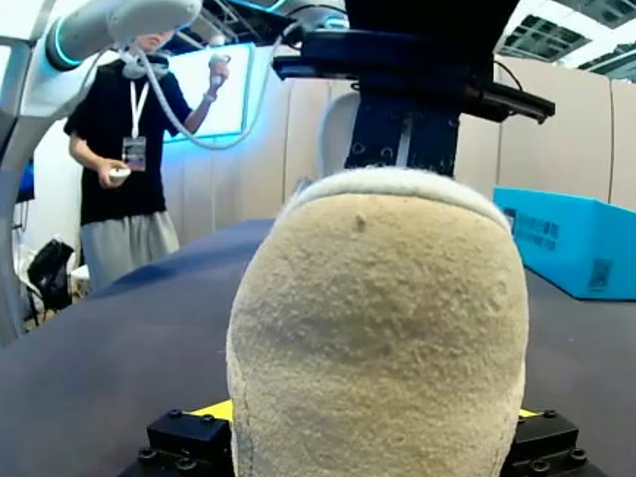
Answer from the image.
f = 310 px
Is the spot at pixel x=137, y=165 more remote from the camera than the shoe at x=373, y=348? Yes
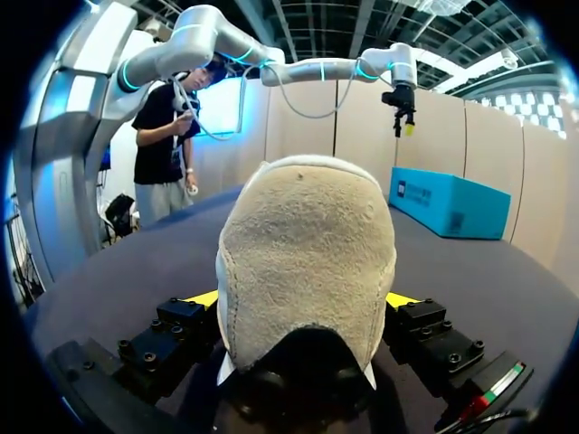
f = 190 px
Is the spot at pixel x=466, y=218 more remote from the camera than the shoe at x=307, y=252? Yes
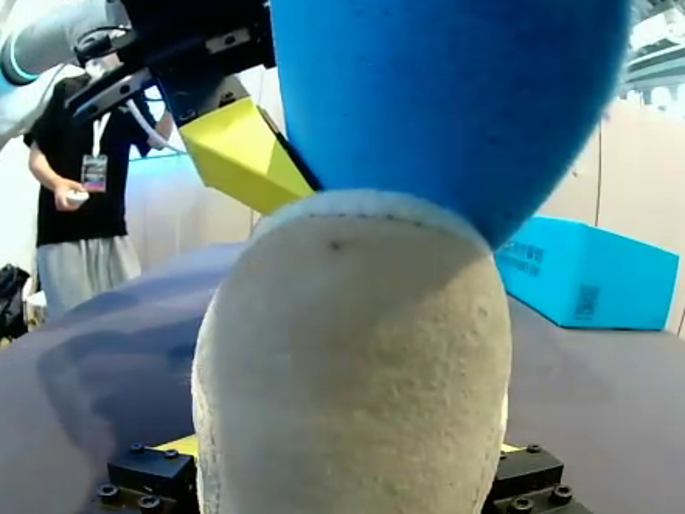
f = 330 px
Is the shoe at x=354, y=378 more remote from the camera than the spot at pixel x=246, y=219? No
